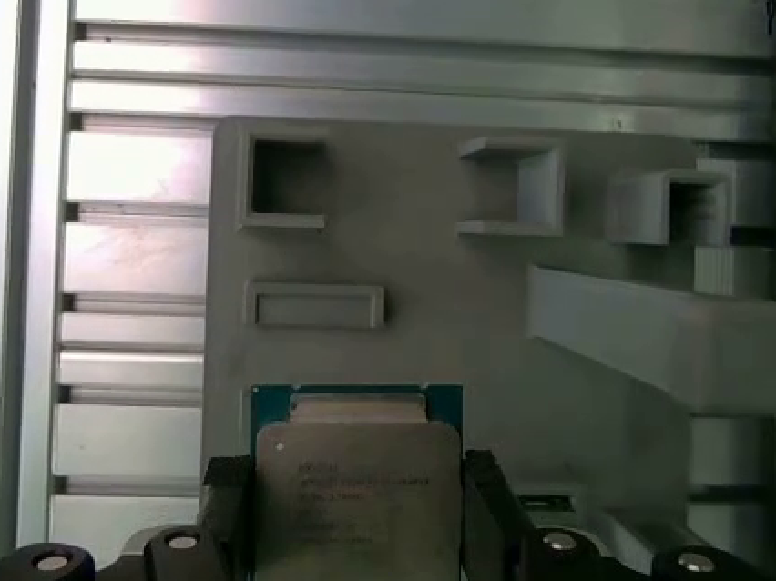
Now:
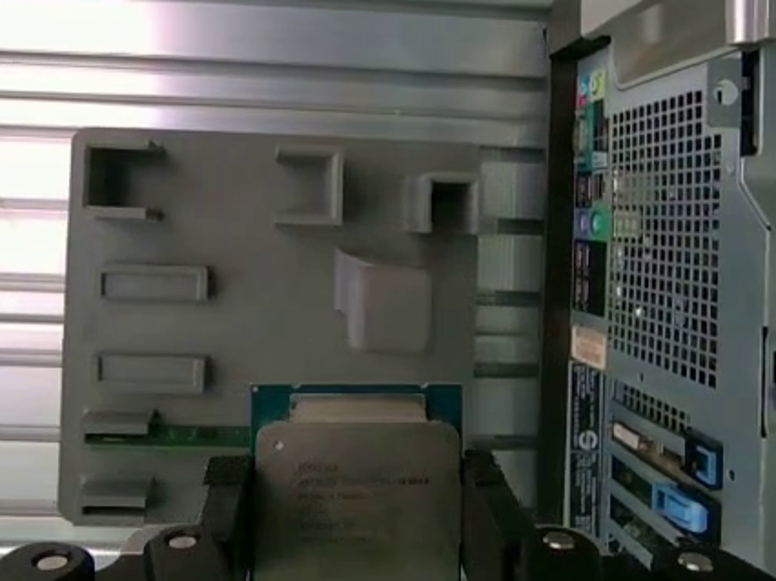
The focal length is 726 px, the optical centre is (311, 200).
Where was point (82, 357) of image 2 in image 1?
[228, 396]
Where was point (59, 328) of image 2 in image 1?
[196, 360]
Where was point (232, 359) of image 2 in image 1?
hidden
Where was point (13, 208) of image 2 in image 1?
[138, 215]
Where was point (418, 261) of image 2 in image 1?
[623, 277]
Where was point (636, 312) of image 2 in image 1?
out of view
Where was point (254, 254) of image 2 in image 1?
[430, 269]
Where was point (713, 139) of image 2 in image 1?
out of view
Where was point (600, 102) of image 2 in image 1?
out of view
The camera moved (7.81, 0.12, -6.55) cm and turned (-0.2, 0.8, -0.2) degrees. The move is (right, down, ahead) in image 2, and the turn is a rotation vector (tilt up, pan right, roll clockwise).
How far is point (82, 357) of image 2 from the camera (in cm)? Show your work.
In image 1: (228, 396)
Lens distortion: small
Corrected for the turn = (228, 396) rotated by (0.2, -0.8, 0.2) degrees = (217, 393)
Shift in x = 217 - 82 = 135 px
Pixels from centre = 217 - 311 = -94 px
Depth = (focal length * move right - pixels from centre * move ahead) / shift = (726 * 7.81 - (-94) * (-6.55)) / 135 = (5670.06 - 615.7) / 135 = 5054.36 / 135 = 37.4 cm
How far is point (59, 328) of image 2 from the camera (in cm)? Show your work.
In image 1: (196, 360)
Lens distortion: small
Corrected for the turn = (196, 360) rotated by (0.2, -0.8, 0.2) degrees = (185, 357)
Shift in x = 185 - 59 = 126 px
Pixels from centre = 185 - 311 = -126 px
Depth = (focal length * move right - pixels from centre * move ahead) / shift = (726 * 7.81 - (-126) * (-6.55)) / 126 = (5670.06 - 825.3) / 126 = 4844.76 / 126 = 38.5 cm
